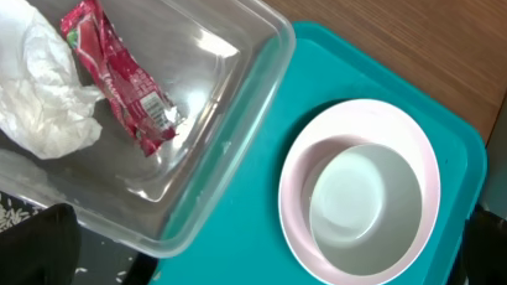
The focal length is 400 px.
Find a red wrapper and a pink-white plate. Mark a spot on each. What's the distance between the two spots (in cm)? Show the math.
Red wrapper: at (141, 105), depth ≈ 32.1 cm
Pink-white plate: at (361, 122), depth ≈ 41.5 cm
Offset in the image plane ≈ 19.7 cm
Depth offset = 41.5 - 32.1 = 9.4 cm
Distance = √(offset in the image plane² + depth offset²) = √(19.7² + 9.4²) = 21.8 cm
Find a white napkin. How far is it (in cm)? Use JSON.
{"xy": [6, 76], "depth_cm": 28.5}
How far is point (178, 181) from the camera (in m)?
0.357
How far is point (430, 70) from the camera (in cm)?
46.7
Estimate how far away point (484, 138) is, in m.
0.488
